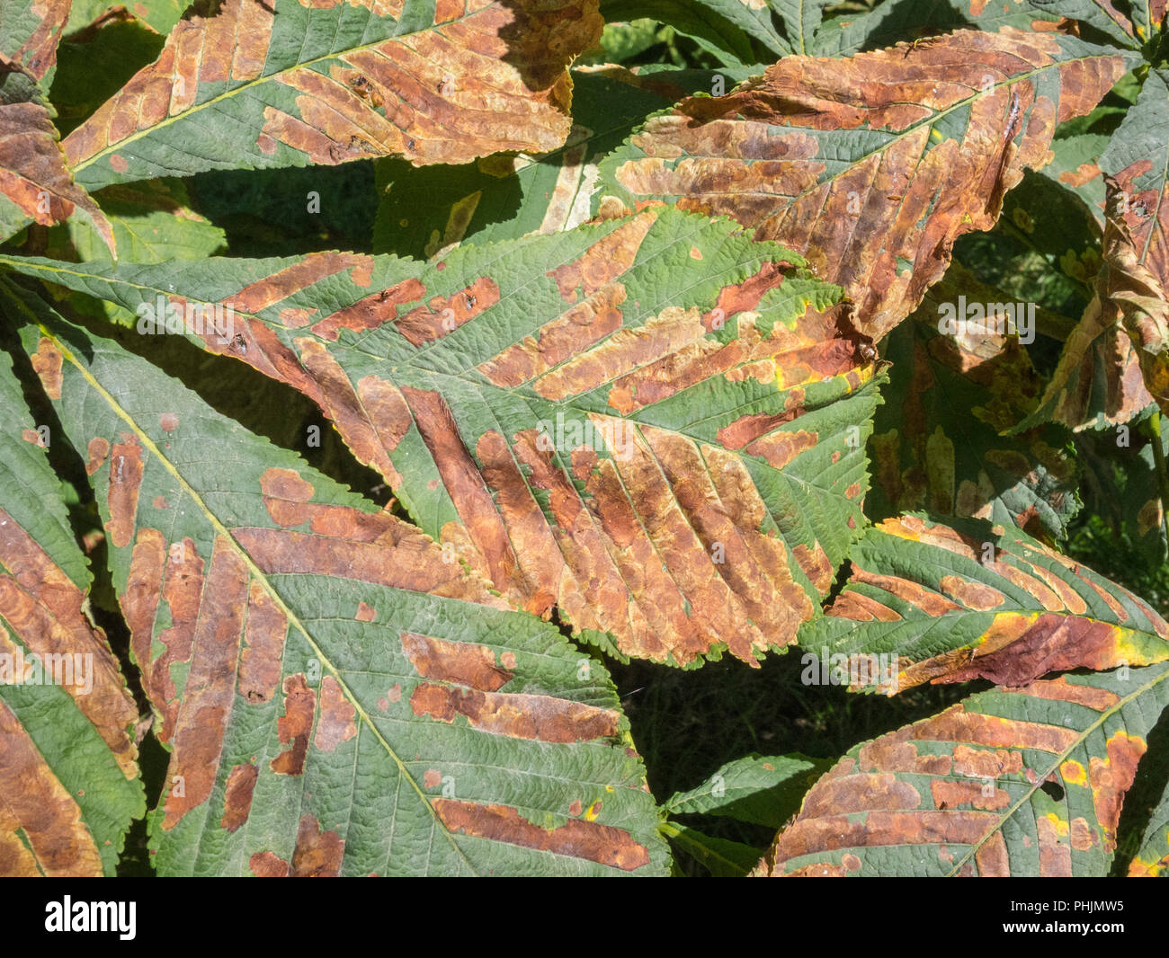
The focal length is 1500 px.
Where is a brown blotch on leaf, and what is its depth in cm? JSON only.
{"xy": [207, 684], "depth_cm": 27.4}
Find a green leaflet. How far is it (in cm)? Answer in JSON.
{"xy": [334, 664], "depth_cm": 27.6}
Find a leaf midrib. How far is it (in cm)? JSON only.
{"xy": [254, 572], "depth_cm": 27.5}
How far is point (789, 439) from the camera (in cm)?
28.8
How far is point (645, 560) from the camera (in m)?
0.288
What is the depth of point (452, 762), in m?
0.280
